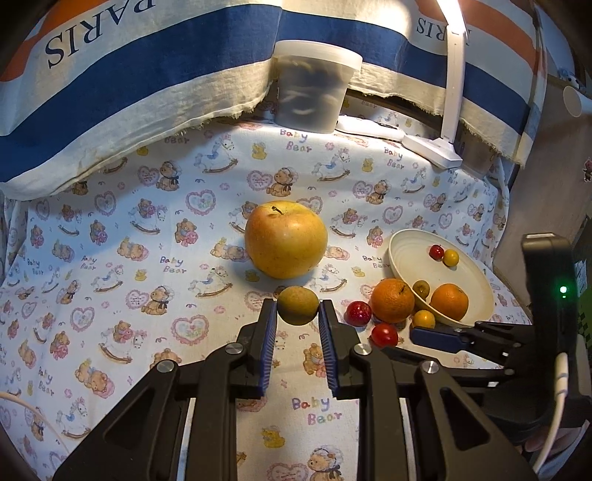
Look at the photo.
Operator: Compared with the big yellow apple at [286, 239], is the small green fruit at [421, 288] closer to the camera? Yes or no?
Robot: no
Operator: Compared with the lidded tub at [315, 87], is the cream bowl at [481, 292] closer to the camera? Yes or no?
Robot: no
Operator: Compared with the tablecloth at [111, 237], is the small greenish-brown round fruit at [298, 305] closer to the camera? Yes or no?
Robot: yes
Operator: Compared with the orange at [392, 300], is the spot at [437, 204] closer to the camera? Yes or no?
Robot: no
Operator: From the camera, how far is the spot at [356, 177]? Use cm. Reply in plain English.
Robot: The camera sees the spot at [356, 177] at a depth of 26.8 cm.
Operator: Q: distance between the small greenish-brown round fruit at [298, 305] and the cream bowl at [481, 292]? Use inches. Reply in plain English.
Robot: Straight-line distance, the small greenish-brown round fruit at [298, 305] to the cream bowl at [481, 292]: 12.9 in.
